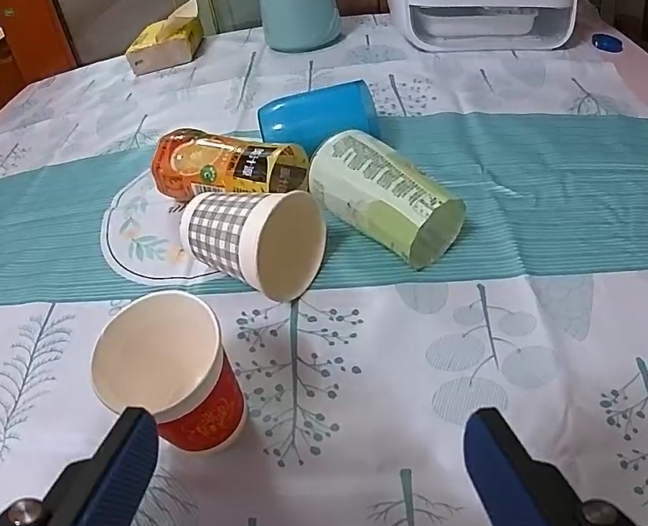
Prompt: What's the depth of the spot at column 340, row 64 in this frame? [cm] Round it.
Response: approx. 59cm

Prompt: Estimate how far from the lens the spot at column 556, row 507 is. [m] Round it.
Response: approx. 0.08m

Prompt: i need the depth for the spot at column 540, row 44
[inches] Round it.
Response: approx. 22in

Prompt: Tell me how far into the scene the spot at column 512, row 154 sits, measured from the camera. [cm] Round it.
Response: approx. 41cm

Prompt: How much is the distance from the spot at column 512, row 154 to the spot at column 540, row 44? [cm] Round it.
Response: approx. 29cm

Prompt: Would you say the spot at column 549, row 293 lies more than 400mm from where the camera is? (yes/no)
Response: no

